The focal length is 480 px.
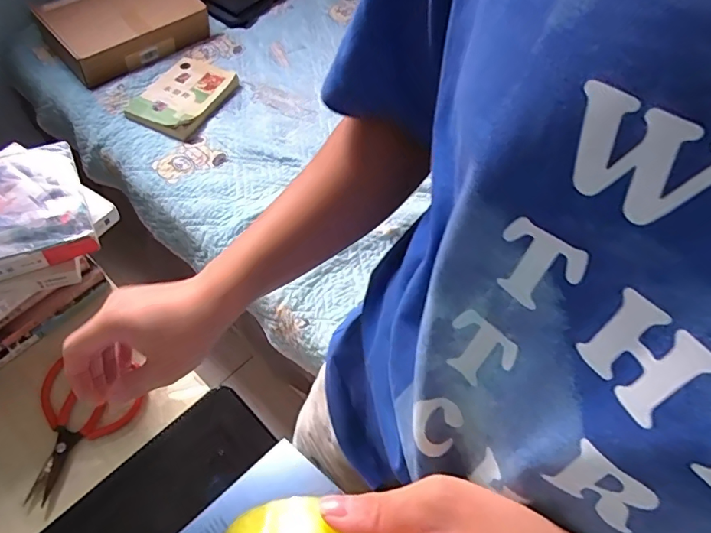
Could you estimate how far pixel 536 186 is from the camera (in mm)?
197

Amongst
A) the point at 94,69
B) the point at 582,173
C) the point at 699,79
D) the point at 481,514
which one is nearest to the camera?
the point at 699,79

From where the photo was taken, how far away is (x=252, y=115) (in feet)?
3.58

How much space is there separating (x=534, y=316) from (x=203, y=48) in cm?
123.4

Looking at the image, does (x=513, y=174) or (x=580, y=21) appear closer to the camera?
(x=580, y=21)

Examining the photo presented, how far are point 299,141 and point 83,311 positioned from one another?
2.132 feet

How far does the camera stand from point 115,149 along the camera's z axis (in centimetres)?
99.8

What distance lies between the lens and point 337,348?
0.43 metres

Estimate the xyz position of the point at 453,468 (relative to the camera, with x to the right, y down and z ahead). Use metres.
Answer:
(0.050, 0.109, 0.272)

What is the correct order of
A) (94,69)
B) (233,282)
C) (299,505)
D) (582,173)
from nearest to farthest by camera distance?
1. (582,173)
2. (299,505)
3. (233,282)
4. (94,69)

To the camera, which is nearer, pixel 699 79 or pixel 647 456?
pixel 699 79

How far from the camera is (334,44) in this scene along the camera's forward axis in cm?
130.3

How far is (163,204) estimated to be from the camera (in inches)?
37.26

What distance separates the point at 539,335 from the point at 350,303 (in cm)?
66.4

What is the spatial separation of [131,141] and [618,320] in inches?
41.23

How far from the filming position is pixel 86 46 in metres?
1.20

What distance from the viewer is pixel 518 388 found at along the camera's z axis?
0.23 meters

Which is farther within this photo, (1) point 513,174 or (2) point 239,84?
(2) point 239,84

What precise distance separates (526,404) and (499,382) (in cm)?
1.6

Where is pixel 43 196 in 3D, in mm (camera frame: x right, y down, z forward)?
(-329, -73, 463)

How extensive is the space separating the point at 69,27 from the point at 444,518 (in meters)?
1.41

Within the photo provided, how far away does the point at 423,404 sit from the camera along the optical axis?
26.5 centimetres

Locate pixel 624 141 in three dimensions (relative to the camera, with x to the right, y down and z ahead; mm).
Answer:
(85, -40, 172)
